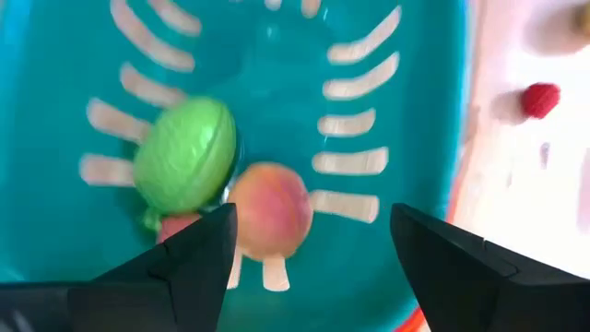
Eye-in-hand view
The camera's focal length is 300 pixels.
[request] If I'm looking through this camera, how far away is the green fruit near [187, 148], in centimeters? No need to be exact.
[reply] Approximately 15 cm.
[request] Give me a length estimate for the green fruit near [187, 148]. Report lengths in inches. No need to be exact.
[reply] close to 3 in
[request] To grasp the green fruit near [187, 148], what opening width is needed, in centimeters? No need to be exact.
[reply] The green fruit near [187, 148]: about 5 cm.
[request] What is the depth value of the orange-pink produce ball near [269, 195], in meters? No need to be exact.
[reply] Maybe 0.17 m.
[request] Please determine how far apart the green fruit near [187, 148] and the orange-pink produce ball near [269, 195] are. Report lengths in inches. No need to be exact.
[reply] About 2 in apart.
